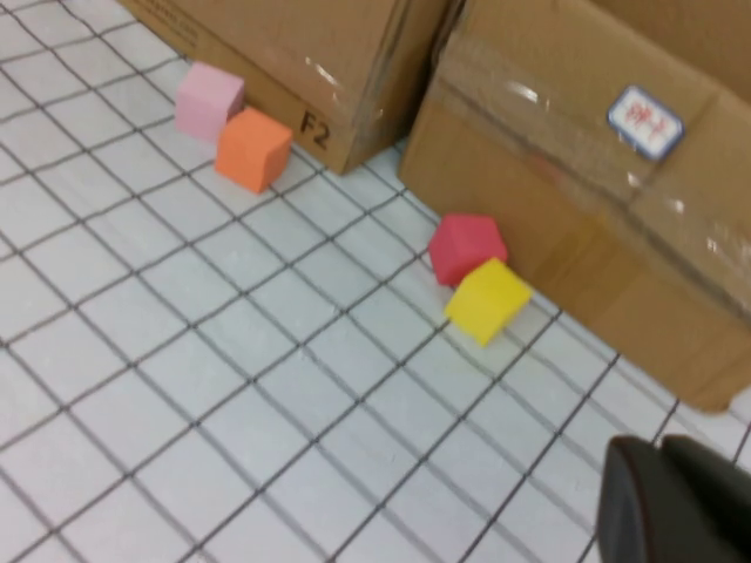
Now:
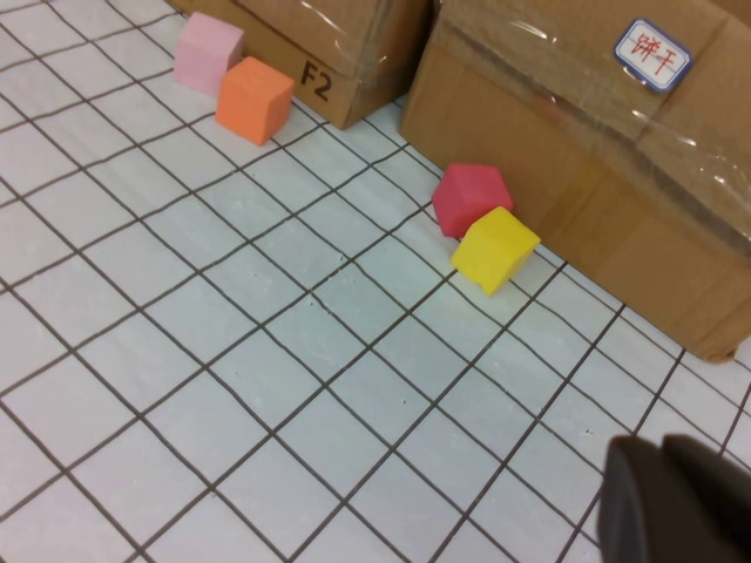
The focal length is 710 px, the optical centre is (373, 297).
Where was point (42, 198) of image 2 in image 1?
[40, 253]
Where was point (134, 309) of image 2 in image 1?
[126, 365]
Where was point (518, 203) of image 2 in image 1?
[513, 253]
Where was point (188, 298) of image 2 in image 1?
[180, 353]
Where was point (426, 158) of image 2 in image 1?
[423, 205]
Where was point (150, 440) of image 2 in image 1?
[138, 499]
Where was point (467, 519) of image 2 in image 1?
out of view
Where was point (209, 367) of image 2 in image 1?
[198, 425]
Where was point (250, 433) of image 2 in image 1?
[237, 491]
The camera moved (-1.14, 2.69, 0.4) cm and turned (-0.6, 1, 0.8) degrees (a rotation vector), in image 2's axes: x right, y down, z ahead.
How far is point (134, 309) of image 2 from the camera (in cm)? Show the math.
In image 1: (126, 365)
Lens distortion: small
Without the rotation = (126, 365) rotated by (0.6, -1, -0.8) degrees = (113, 361)
Disparity in y = 361 - 309 = 52 px
Pixels from centre = 361 - 297 = 64 px
Depth = (focal length * move down - pixels from centre * move ahead) / disparity = (710 * 2.69 - 64 * 0.4) / 52 = (1909.9 - 25.6) / 52 = 1884.3 / 52 = 36.2 cm
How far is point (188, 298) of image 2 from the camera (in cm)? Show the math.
In image 1: (180, 353)
Lens distortion: small
Without the rotation = (180, 353) rotated by (0.6, -1, -0.8) degrees = (168, 349)
Disparity in y = 349 - 298 = 51 px
Pixels from centre = 349 - 297 = 52 px
Depth = (focal length * move down - pixels from centre * move ahead) / disparity = (710 * 2.69 - 52 * 0.4) / 51 = (1909.9 - 20.8) / 51 = 1889.1 / 51 = 37.0 cm
